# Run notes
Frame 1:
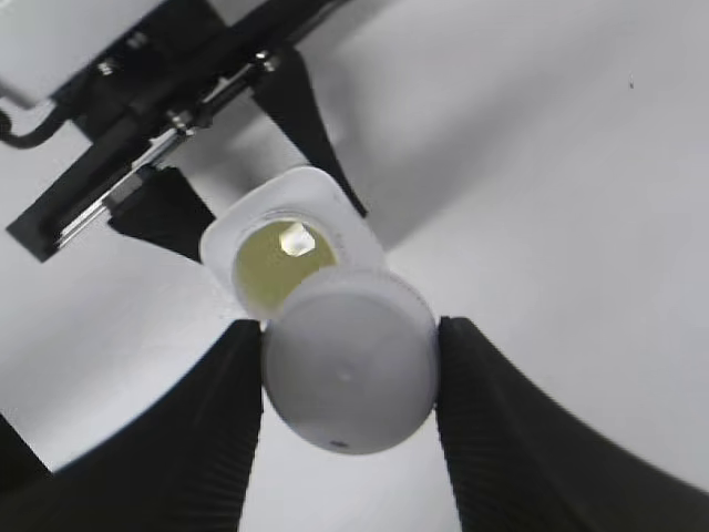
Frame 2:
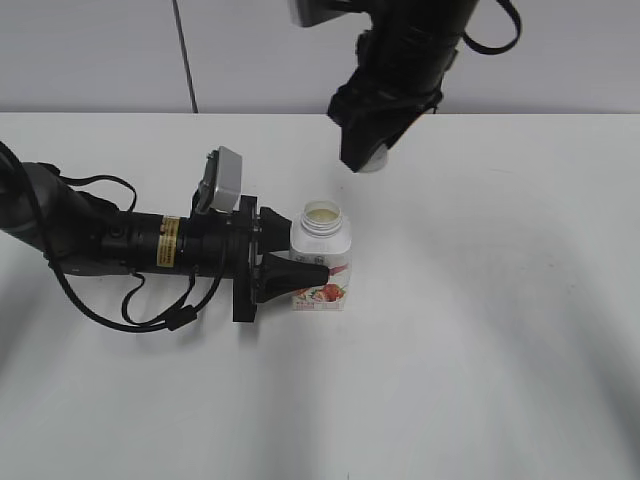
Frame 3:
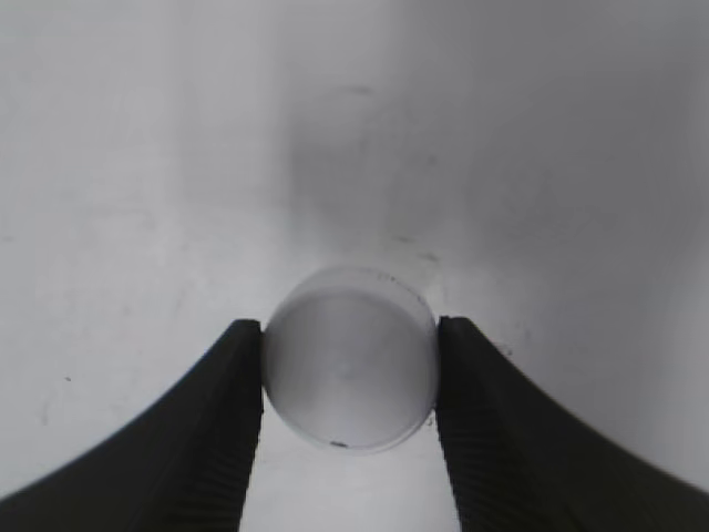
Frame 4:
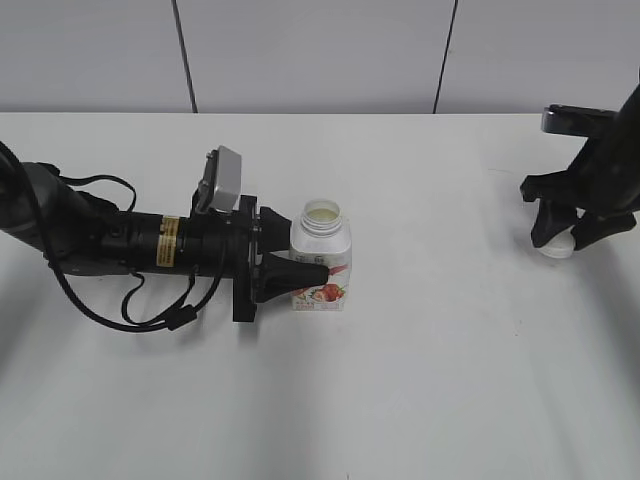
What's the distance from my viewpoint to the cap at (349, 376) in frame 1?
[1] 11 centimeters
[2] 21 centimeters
[1] 11 centimeters
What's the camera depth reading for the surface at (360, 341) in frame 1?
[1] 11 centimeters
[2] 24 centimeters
[1] 11 centimeters
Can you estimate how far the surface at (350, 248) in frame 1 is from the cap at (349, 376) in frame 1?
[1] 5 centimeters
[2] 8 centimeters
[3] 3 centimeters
[2] 8 centimeters
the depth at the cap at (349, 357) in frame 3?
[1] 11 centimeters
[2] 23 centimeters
[1] 11 centimeters
